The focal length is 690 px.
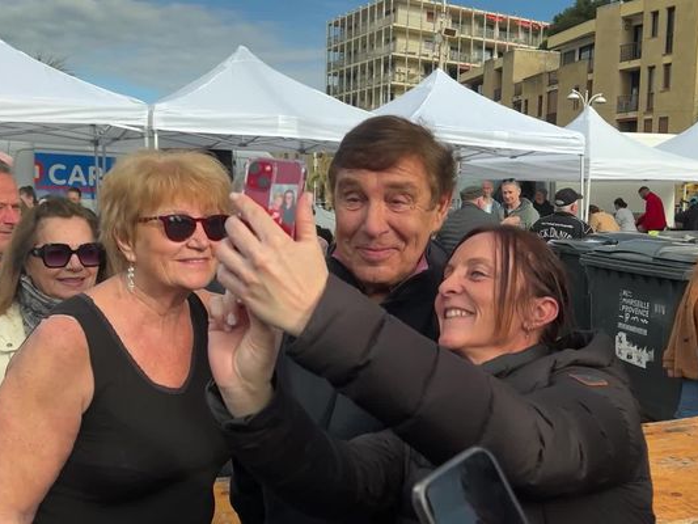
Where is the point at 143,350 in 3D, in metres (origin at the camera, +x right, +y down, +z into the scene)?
(-0.52, 0.23, 1.77)

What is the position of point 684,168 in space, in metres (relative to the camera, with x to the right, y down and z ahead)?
(5.99, -1.67, 12.21)

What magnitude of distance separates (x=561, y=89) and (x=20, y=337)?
50664mm

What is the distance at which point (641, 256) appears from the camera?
6.12 m

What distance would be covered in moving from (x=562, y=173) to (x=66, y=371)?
12.4 metres

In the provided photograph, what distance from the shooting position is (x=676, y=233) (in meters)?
11.8

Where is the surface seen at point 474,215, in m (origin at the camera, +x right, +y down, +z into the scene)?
(1.20, -0.44, 6.54)

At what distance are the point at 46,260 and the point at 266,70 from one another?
282 inches

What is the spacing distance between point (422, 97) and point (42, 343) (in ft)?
29.2

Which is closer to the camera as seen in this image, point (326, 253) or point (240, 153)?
point (326, 253)

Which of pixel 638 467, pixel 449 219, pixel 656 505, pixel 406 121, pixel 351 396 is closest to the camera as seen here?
pixel 351 396

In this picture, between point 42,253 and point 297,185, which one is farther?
point 42,253

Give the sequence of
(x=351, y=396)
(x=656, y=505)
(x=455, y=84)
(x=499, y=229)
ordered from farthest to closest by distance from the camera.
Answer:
1. (x=455, y=84)
2. (x=656, y=505)
3. (x=499, y=229)
4. (x=351, y=396)

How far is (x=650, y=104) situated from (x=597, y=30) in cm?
702

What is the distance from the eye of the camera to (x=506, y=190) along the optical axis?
34.6 feet

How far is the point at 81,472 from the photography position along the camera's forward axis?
1663 millimetres

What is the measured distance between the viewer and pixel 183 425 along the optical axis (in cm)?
176

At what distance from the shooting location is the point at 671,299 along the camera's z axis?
5.70 meters

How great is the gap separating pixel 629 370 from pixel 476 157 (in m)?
5.96

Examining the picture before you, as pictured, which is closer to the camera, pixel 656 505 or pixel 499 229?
pixel 499 229

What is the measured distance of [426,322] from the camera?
75.9 inches

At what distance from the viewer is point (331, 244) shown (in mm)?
2138

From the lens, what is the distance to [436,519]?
2.64ft
